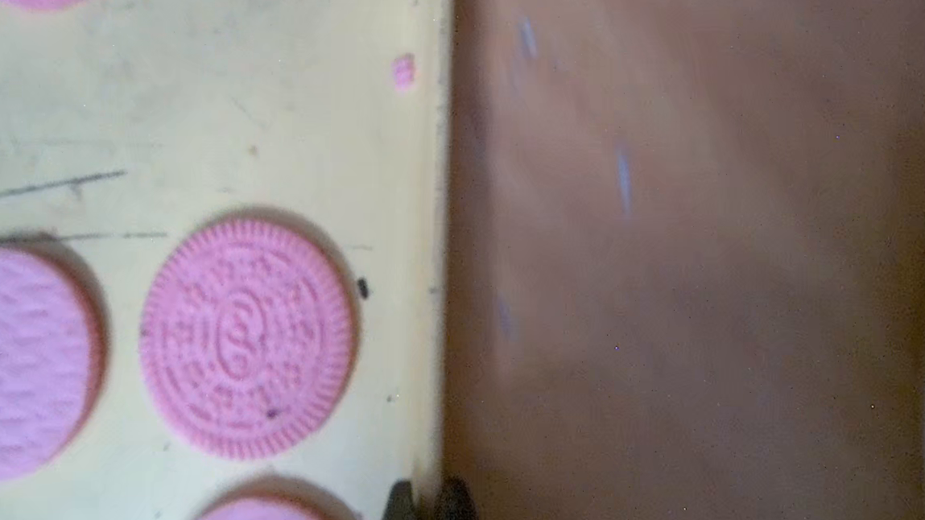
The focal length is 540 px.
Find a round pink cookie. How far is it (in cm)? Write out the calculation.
Location: (244, 322)
Opposite edges: (194, 444), (298, 235)
Size in pixels = sqrt((298 - 194)^2 + (444 - 235)^2) = 233 px
Actual size ≈ 4.2 cm
Distance from the camera = focal length * actual size / size in pixels = 540 * 4.2 / 233 = 9.7 cm
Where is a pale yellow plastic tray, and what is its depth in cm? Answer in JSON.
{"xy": [147, 111], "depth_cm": 11.0}
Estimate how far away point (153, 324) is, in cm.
10.5
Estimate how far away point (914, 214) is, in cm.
9.3
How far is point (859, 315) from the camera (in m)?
0.093
